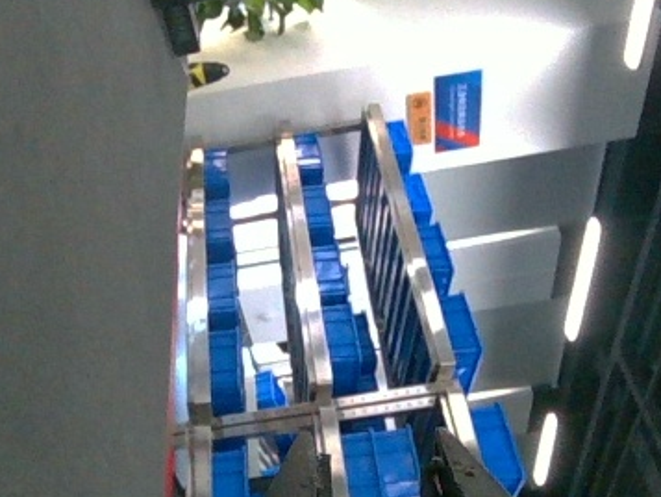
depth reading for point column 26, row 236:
19.4 in
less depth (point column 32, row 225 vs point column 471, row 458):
point column 471, row 458
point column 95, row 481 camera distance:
21.7 in
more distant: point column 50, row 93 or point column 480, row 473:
point column 50, row 93
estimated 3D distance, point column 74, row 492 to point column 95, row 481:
2.0 in
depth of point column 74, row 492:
19.8 in
